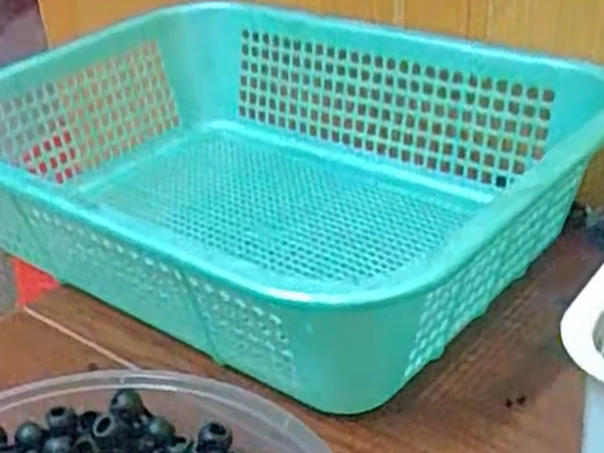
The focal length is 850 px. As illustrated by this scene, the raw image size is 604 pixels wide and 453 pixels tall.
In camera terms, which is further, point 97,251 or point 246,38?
point 246,38

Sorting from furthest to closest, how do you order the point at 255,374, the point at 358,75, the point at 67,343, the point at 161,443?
the point at 358,75, the point at 67,343, the point at 255,374, the point at 161,443

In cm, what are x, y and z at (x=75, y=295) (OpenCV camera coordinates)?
(-14.6, 4.4, 54.2)

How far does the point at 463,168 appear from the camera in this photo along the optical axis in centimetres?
63.4

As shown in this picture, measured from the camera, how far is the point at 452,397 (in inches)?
17.20

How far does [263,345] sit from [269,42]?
0.383 m

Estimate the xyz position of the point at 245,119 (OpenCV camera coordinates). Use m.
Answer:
(-0.050, -0.093, 0.757)

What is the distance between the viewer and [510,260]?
0.495 meters

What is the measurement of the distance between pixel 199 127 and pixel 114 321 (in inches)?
11.02

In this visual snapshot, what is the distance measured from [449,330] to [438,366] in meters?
0.020

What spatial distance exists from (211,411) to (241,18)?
44.8 cm

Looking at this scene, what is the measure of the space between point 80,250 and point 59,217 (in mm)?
24

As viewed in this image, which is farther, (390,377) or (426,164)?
(426,164)

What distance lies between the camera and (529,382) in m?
0.454

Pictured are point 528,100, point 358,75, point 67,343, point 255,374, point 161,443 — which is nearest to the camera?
point 161,443

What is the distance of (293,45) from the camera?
0.724 m

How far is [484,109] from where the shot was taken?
2.027 feet

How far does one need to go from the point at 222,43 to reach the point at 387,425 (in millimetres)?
440

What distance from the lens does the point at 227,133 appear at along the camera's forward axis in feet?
2.432

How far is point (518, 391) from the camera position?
1.468 feet

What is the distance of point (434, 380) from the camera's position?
0.448m

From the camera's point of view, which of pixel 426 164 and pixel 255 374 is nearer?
pixel 255 374

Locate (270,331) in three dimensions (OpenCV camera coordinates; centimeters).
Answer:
(-1.5, 5.1, 40.6)
